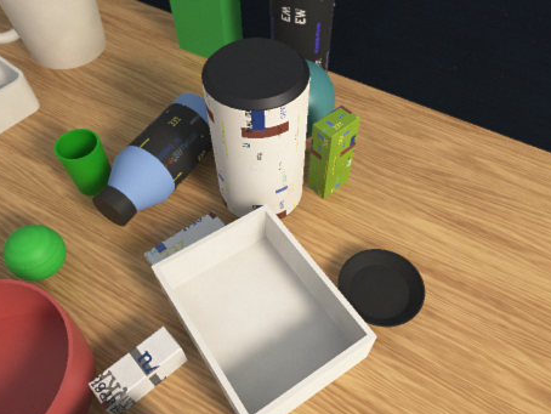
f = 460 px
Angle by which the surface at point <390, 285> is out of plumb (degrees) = 90
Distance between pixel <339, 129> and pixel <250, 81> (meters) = 0.079
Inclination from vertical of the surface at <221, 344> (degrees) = 90
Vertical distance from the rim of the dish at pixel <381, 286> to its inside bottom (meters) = 0.008
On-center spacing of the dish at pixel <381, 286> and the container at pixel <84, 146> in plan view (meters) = 0.247
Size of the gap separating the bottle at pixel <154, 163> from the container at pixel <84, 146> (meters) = 0.009
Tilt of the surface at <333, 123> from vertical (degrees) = 90
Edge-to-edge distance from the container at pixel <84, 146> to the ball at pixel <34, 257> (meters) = 0.047
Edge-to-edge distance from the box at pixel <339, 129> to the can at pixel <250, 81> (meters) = 0.006
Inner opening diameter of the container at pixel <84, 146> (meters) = 0.030
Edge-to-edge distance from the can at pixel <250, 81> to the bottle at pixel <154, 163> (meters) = 0.020
